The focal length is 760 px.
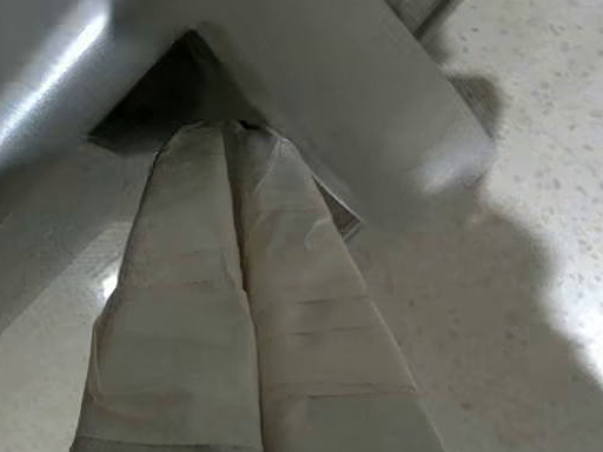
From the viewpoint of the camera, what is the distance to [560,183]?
1.070ft

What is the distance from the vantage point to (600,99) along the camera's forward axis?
1.054ft

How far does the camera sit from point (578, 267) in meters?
0.327

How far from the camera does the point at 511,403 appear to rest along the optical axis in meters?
0.336

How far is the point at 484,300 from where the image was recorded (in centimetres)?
33.6

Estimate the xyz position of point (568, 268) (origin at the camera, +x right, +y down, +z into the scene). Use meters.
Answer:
(0.103, 0.016, 0.328)

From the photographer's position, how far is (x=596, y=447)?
1.082 ft

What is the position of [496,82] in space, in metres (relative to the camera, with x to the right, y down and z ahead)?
(0.077, -0.059, 0.328)

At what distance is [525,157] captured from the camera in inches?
12.91

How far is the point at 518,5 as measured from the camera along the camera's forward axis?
32.5 centimetres

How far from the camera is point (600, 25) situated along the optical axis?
319 millimetres

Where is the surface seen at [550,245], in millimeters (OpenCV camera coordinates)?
(97, 7, 329)
